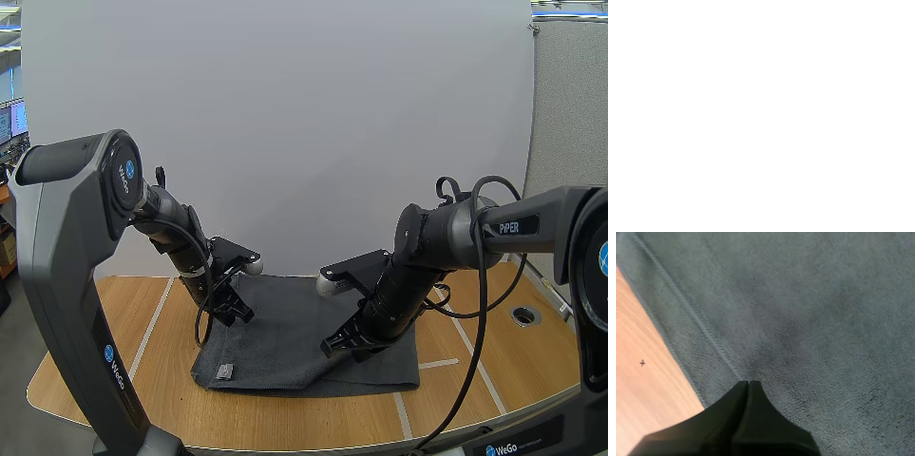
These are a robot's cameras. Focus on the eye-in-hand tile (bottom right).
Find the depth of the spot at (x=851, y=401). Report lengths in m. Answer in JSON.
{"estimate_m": 0.147}
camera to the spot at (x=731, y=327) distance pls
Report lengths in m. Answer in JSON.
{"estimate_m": 0.152}
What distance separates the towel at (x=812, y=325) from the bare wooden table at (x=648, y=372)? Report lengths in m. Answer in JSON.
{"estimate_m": 0.142}
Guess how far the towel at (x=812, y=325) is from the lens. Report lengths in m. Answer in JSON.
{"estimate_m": 0.152}
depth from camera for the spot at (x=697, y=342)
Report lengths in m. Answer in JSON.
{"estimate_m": 0.152}
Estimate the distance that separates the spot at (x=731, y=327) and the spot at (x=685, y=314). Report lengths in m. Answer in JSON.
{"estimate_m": 0.041}
